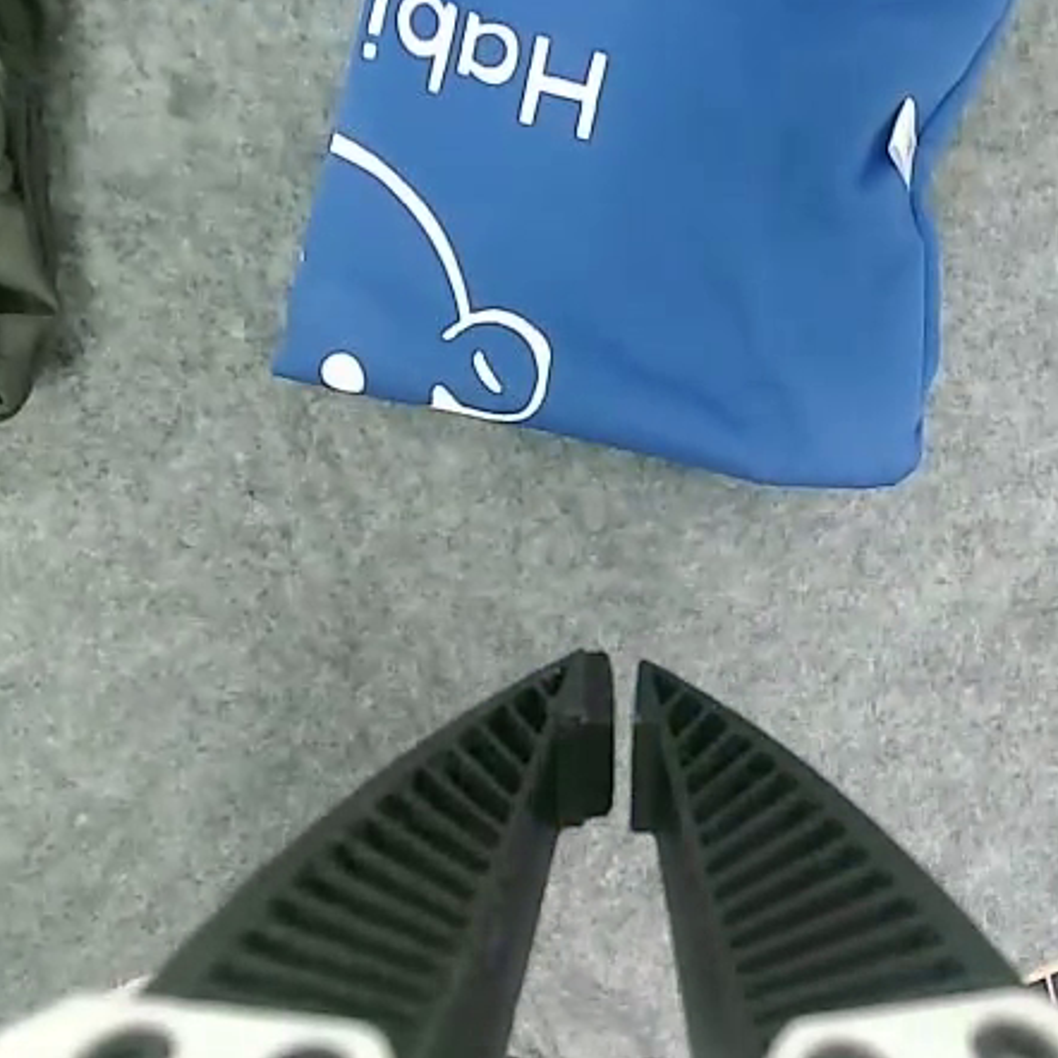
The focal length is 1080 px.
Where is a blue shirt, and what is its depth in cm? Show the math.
Location: (666, 202)
Edges: (344, 89), (931, 217)
Span in pixels = √((931 - 344)² + (217 - 89)²) = 601 px
True span ≈ 13.8 cm
Distance from the camera = focal length × true span / span in pixels = 1080 × 13.8 / 601 = 24.8 cm
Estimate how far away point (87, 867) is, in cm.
25.9
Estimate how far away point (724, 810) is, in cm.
10.5
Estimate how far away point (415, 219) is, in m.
0.246
